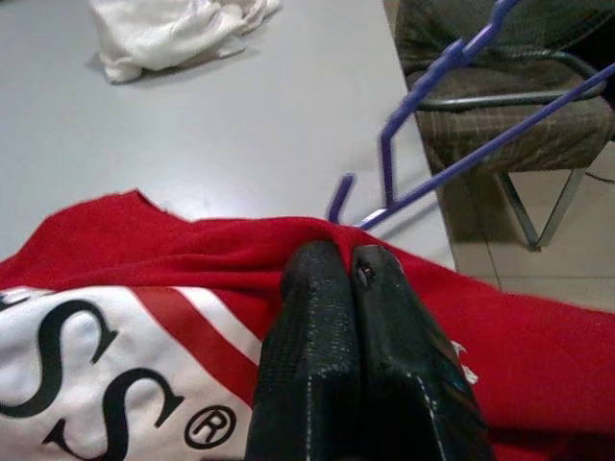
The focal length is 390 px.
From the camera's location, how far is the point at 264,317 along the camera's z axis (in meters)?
0.11

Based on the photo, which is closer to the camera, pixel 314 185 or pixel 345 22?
pixel 314 185

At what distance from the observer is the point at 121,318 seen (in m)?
0.11

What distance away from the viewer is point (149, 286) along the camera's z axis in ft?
0.39

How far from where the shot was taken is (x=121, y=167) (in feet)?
0.99

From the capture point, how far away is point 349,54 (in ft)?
1.30

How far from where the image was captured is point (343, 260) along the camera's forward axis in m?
0.09

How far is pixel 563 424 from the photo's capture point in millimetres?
88

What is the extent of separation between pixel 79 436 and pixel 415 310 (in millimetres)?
98

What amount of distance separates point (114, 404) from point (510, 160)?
876 mm

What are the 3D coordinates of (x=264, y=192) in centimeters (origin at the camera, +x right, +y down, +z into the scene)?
(-3.1, -2.8, 26.5)

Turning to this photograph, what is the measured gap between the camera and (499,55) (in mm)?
846

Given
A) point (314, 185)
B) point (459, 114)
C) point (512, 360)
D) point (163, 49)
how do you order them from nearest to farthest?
point (512, 360), point (314, 185), point (163, 49), point (459, 114)

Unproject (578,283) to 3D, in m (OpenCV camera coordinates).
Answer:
(0.636, 0.120, 0.914)

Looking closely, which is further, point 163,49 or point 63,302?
point 163,49

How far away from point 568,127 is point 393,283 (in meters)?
0.83

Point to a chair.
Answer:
(500, 125)

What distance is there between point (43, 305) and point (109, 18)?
1.289 ft
